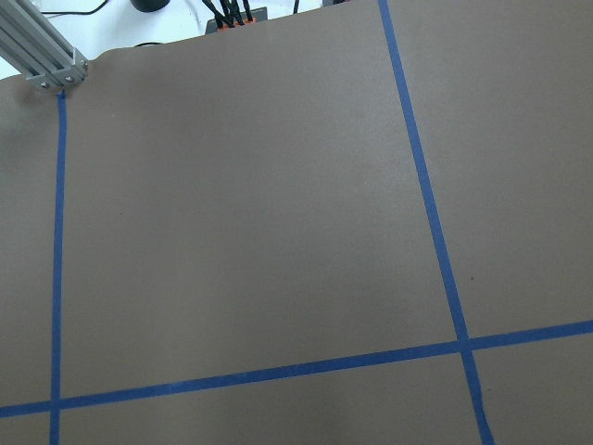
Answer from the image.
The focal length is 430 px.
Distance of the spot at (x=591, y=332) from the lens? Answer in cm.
Its depth is about 36.6 centimetres.

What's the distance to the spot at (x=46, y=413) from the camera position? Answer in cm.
About 41.7 centimetres.

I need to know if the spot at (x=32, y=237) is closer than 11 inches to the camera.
No

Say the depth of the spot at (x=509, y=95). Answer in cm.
The camera is 44.1 centimetres from the spot at (x=509, y=95).

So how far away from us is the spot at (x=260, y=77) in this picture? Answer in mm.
494 millimetres.

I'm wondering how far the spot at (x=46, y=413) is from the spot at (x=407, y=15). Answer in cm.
About 56.8 centimetres, straight-line.

